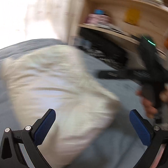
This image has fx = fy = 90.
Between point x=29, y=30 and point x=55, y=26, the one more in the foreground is point x=29, y=30.
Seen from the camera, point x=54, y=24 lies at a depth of 1.24 meters.
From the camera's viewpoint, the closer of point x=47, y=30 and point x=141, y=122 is point x=141, y=122.
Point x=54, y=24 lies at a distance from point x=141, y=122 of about 1.72 meters.
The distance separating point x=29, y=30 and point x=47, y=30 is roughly 0.33 meters.
